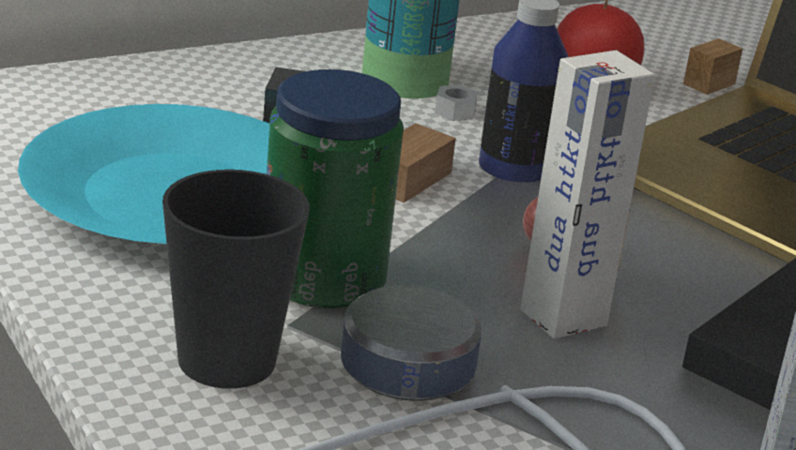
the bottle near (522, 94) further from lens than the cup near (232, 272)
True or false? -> True
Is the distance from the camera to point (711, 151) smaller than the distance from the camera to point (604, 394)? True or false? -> False
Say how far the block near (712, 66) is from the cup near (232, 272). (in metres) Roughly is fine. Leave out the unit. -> 0.65
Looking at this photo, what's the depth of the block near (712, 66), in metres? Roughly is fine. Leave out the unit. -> 1.44
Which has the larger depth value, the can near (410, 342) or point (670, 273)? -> point (670, 273)
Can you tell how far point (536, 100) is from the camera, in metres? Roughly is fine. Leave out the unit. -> 1.22
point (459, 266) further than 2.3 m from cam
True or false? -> False
